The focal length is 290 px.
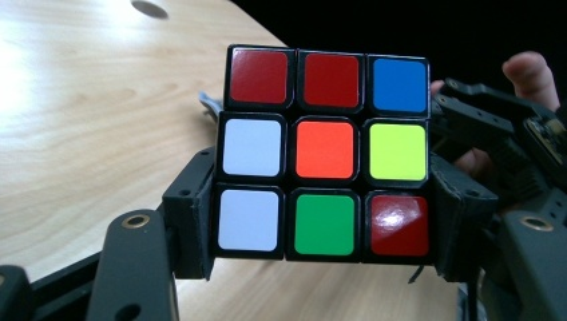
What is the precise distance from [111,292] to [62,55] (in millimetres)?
290

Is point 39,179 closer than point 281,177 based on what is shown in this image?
No

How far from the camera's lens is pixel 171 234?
71 mm

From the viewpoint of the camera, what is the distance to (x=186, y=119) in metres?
0.276

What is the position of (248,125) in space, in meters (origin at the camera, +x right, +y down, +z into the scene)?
(-0.010, -0.010, 0.084)

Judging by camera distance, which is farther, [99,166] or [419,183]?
[99,166]

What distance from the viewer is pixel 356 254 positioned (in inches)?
3.12

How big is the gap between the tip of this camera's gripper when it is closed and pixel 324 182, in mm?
30

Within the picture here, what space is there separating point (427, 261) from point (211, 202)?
0.063 metres

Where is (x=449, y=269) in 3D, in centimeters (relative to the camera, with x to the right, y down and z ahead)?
(4.4, 2.9, 7.6)

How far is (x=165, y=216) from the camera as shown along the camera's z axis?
7.4 cm

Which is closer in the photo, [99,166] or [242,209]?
[242,209]

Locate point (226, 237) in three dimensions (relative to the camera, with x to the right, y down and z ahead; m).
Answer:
(-0.016, 0.022, 0.082)

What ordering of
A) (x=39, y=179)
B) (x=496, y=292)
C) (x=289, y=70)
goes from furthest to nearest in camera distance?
(x=39, y=179)
(x=289, y=70)
(x=496, y=292)

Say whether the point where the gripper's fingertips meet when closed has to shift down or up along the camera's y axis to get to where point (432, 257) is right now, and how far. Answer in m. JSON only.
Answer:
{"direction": "down", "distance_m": 0.020}

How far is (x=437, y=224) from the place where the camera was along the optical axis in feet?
0.264

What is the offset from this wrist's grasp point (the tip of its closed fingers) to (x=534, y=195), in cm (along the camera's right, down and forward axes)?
(12.2, 1.1, 3.7)

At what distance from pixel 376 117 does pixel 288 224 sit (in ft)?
0.132

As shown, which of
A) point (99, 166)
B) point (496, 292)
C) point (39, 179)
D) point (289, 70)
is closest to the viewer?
point (496, 292)

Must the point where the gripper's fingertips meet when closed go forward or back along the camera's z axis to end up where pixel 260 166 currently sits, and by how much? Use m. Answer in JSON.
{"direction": "back", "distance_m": 0.030}

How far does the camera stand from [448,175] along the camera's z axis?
81 mm

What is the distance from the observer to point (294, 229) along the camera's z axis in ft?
0.266

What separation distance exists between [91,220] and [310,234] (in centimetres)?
15.2

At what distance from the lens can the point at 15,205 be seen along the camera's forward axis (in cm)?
15.7

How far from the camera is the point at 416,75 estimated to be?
86 mm

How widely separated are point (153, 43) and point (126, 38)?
0.029 metres

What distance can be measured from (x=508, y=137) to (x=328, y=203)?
14.7cm
